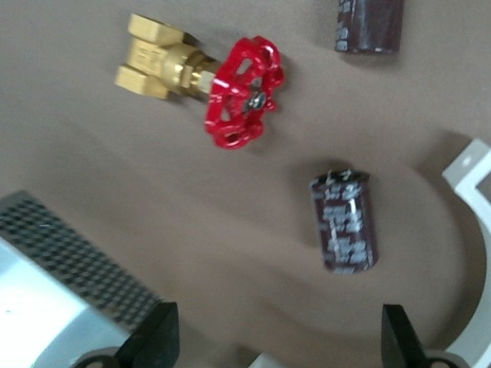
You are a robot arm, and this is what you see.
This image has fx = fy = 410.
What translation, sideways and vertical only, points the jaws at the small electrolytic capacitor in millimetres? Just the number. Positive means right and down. [29, -37]
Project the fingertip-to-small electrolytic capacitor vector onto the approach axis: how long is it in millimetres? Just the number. 43
